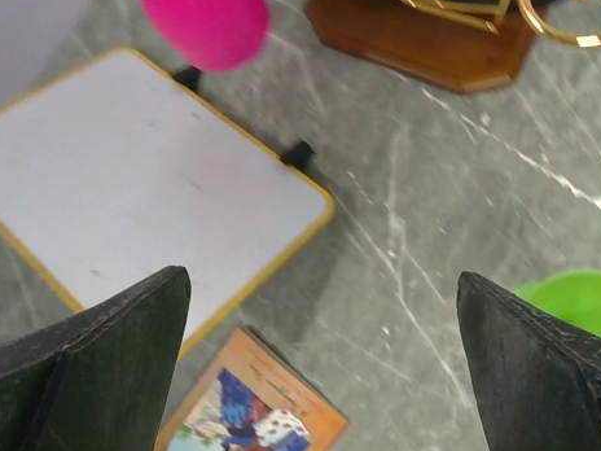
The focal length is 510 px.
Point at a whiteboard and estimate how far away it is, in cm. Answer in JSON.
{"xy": [110, 175], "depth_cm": 43.6}
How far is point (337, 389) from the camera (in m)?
0.450
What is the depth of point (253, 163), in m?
0.459
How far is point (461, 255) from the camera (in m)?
0.437
